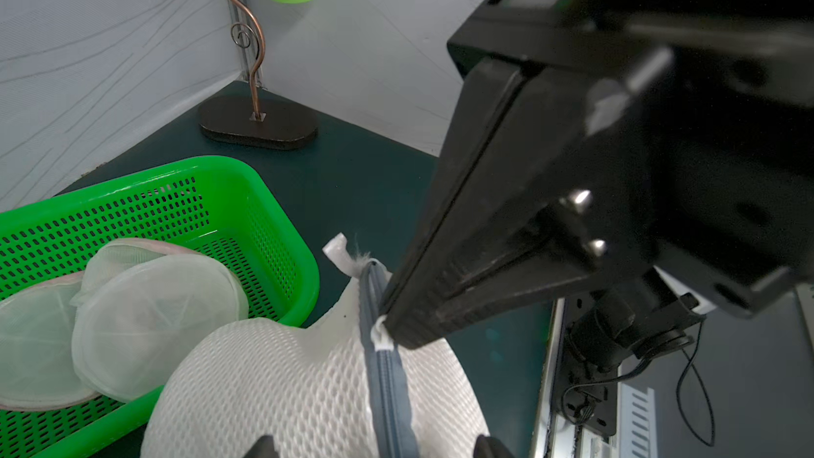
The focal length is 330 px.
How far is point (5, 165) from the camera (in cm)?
44.2
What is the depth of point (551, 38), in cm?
8.2
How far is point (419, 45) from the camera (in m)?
0.564
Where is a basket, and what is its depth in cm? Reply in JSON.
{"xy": [202, 203], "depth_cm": 43.8}
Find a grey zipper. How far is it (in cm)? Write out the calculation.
Location: (391, 410)
Endpoints: (373, 425), (411, 416)
Apparent size = √((411 - 373)² + (425 - 416)²) = 39 px
Physical size ≈ 1.2 cm
Distance from the camera = focal length × physical size / apparent size = 330 × 1.2 / 39 = 10.2 cm
